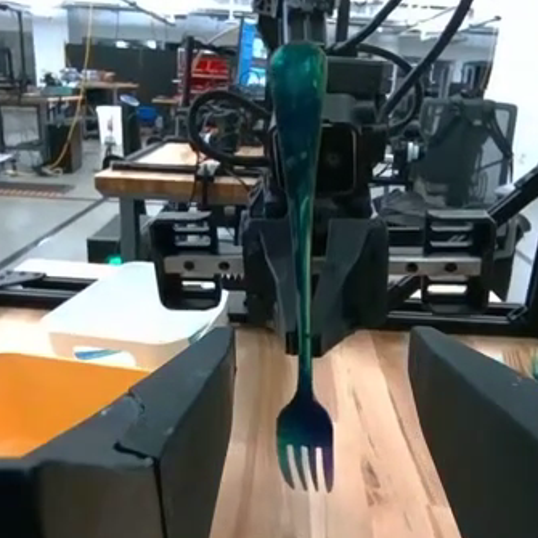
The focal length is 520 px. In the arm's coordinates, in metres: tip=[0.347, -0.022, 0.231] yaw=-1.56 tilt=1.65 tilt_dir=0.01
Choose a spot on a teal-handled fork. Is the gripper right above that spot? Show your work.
Teal-handled fork: pixel (297, 121)
Where the gripper would land: below the image
Gap right in the image ≈ -0.007 m
Gap up in the image ≈ 0.096 m
Image right, in the arm's axes = (cos(yaw), sin(yaw)) = (cos(-1.56), sin(-1.56)) = (0.011, -1.000)
Image up, in the arm's axes = (-sin(yaw), cos(yaw)) = (1.000, 0.011)
Move = gap right × image right + gap up × image up = -0.007 × (0.011, -1.000) + 0.096 × (1.000, 0.011) = (0.096, 0.008) m
Target = tip + move = (0.347, -0.022) + (0.096, 0.008) = (0.443, -0.014) m
Distance to move = √(0.096² + 0.008²) = 0.096 m
Lined up (within 0.02 m)? 0.096 ≥ 0.02, so no
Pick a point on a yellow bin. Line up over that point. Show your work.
Yellow bin: pixel (12, 399)
Where the gripper would land: below the image
Gap right in the image ≈ -0.221 m
Gap up in the image ≈ 0.279 m
Image right, in the arm's axes = (cos(yaw), sin(yaw)) = (cos(-1.56), sin(-1.56)) = (0.011, -1.000)
Image up, in the arm's axes = (-sin(yaw), cos(yaw)) = (1.000, 0.011)
Move = gap right × image right + gap up × image up = -0.221 × (0.011, -1.000) + 0.279 × (1.000, 0.011) = (0.277, 0.224) m
Target = tip + move = (0.347, -0.022) + (0.277, 0.224) = (0.624, 0.202) m
Distance to move = √(0.277² + 0.224²) = 0.356 m
Lined up before moving (within 0.02 m)? 0.356 ≥ 0.02, so no
